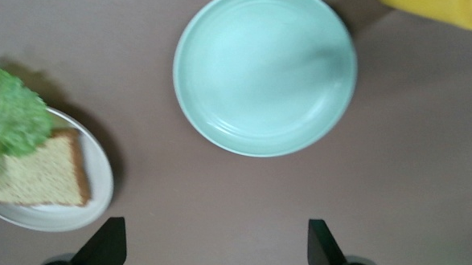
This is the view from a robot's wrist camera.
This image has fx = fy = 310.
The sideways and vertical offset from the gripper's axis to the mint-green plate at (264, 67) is 41 millimetres to the right and 89 millimetres up.
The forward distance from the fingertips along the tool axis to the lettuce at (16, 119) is 196 millimetres.
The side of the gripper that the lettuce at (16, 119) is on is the left.
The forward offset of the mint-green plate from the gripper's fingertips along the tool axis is 208 millimetres.
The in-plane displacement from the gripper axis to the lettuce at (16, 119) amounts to 244 millimetres to the left and 30 millimetres up.
